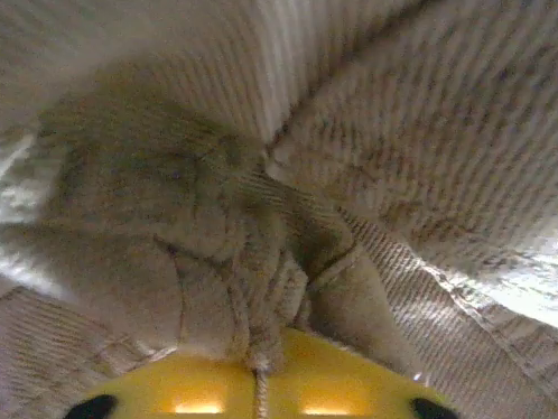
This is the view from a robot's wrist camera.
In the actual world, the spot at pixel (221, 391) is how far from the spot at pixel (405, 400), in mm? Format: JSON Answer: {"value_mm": 28}
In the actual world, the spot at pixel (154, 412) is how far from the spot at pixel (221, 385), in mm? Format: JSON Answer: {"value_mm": 12}
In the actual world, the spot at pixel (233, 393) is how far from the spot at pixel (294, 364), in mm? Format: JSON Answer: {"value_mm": 13}
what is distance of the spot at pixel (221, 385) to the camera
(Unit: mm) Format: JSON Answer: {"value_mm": 70}
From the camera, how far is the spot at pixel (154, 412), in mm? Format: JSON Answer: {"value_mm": 61}
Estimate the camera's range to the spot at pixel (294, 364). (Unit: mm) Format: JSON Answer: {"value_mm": 76}
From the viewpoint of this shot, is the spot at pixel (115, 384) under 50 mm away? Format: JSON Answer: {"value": false}
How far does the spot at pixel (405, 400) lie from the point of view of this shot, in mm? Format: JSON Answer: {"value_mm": 65}
